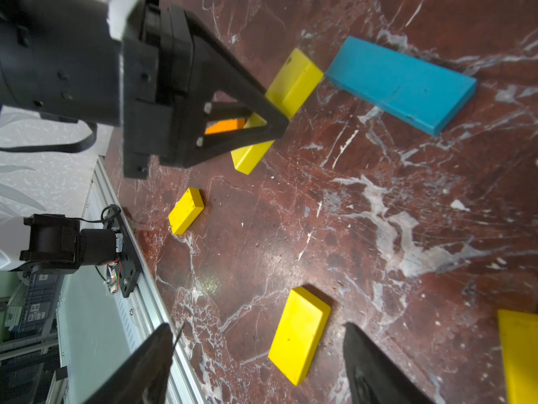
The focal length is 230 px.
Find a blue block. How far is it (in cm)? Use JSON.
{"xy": [423, 93], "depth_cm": 13.7}
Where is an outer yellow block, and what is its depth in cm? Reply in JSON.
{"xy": [188, 208], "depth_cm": 29.1}
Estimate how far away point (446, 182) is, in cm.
13.7
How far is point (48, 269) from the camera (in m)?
0.349
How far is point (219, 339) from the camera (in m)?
0.253
